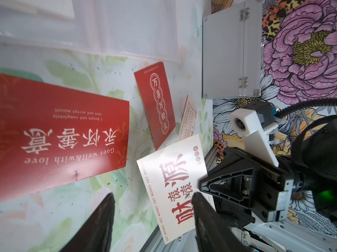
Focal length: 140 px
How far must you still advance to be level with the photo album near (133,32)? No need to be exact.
18 centimetres
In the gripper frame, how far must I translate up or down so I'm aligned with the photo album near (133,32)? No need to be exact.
up by 10 centimetres
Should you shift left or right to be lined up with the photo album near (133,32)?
left
